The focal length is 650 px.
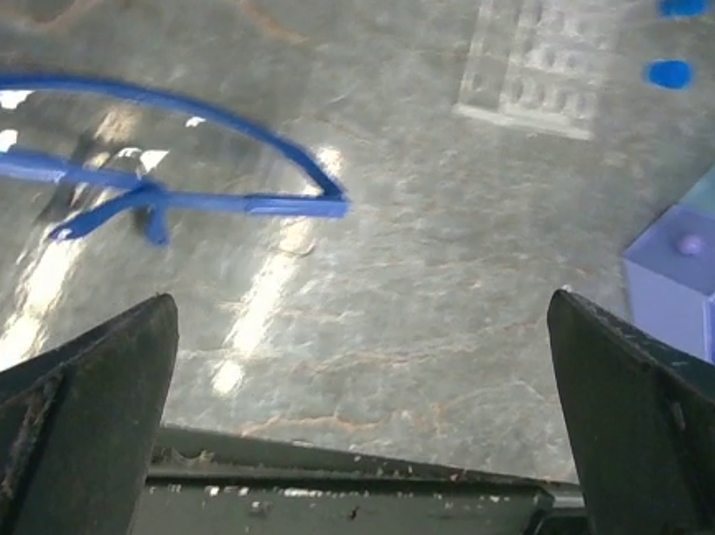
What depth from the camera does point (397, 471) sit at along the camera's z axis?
0.433 m

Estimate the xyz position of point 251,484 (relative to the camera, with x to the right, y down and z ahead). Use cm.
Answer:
(-5.7, 11.6, 35.5)

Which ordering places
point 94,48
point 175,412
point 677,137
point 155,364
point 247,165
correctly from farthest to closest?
point 677,137 → point 175,412 → point 247,165 → point 94,48 → point 155,364

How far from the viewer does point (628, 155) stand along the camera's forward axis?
44.9 cm

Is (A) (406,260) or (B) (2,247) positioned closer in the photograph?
(B) (2,247)

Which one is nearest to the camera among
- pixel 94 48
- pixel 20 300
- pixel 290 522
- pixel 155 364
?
pixel 155 364

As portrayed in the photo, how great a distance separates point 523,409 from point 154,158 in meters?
0.350

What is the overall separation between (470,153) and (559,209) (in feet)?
0.336

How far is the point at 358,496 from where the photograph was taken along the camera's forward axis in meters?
0.410

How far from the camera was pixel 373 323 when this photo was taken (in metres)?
0.361

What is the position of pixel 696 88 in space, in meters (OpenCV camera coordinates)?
(0.254, -0.135, 0.470)

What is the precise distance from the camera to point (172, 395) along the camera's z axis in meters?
0.302

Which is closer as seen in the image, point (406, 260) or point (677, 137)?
point (406, 260)

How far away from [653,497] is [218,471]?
279mm

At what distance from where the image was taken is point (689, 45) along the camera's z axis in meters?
0.444

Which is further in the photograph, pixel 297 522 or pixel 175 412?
pixel 297 522

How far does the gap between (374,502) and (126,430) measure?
0.330 meters

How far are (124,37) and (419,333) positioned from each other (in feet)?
0.769

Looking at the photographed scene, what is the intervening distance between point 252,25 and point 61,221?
0.106m

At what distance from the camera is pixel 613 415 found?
110 millimetres

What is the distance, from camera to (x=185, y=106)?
0.250 meters

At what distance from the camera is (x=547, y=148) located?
39.4 centimetres

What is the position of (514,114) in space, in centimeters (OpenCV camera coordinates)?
(7.8, -7.6, 31.5)
